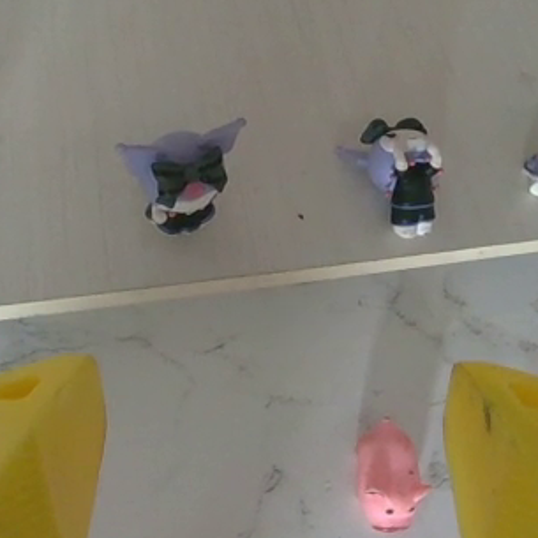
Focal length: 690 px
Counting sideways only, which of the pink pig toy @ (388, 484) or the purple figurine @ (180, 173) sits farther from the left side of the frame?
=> the pink pig toy
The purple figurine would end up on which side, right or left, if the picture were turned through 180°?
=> right
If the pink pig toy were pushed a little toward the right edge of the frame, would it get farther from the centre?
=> yes
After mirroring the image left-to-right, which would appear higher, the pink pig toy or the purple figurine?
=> the purple figurine
